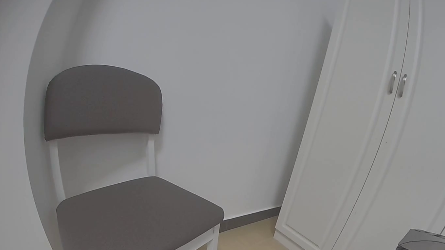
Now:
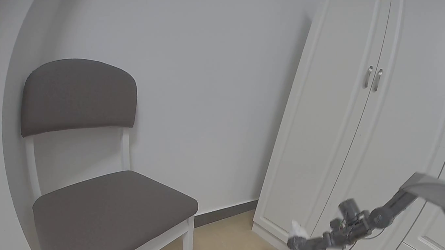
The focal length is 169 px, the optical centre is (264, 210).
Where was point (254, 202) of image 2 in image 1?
[276, 209]
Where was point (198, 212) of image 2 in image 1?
[223, 219]
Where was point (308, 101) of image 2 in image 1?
[332, 108]
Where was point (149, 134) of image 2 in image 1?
[174, 140]
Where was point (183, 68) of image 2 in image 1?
[207, 75]
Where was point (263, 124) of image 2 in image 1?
[286, 131]
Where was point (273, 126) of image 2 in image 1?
[296, 133]
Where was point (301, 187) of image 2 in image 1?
[325, 195]
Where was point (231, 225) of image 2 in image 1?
[252, 232]
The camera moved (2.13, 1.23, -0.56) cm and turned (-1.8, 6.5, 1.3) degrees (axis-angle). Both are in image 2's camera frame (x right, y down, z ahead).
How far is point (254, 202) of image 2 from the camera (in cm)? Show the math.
In image 1: (276, 209)
Lens distortion: small
With the camera's turn undone = (276, 209) rotated by (1.8, -6.5, -1.3) degrees = (257, 204)
Disparity in x = 257 − 254 = 3 px, too small to triangulate
Depth by eye ≈ 147.3 cm
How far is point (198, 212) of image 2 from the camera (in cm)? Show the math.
In image 1: (223, 219)
Lens distortion: small
With the camera's turn undone = (223, 219) rotated by (1.8, -6.5, -1.3) degrees = (202, 215)
Disparity in x = 202 − 198 = 4 px, too small to triangulate
Depth by eye ≈ 102.1 cm
